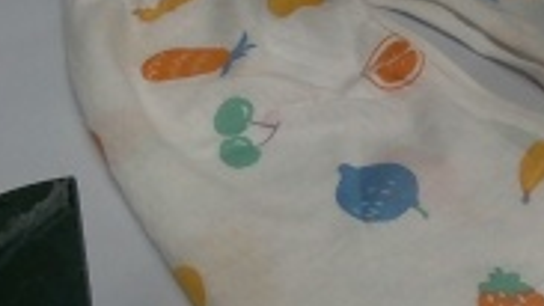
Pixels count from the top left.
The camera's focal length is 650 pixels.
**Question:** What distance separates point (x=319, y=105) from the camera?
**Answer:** 24.3 centimeters

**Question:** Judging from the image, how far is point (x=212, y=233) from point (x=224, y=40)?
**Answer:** 10.2 centimeters

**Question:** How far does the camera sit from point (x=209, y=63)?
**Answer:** 25.7 centimeters

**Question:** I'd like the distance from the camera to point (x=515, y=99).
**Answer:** 26.6 centimeters

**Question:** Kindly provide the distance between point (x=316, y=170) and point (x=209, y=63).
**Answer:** 6.7 centimeters

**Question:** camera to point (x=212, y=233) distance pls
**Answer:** 19.6 centimeters

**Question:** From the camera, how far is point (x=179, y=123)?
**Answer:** 23.3 centimeters

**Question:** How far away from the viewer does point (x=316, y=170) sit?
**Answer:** 22.1 centimeters

